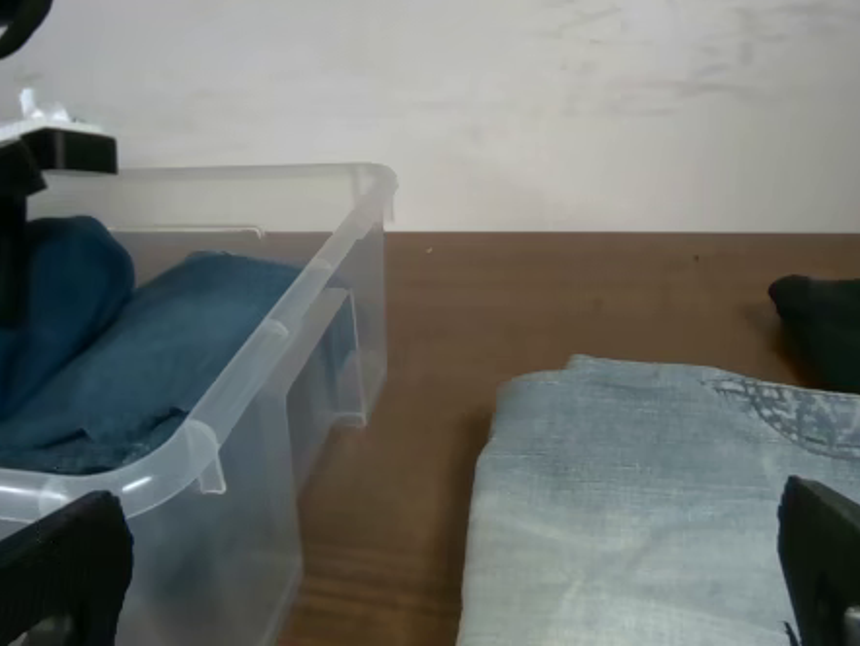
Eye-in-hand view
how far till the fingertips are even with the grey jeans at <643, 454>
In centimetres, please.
15 centimetres
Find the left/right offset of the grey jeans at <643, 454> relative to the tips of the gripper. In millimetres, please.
right 92 millimetres
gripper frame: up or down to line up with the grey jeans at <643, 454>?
down
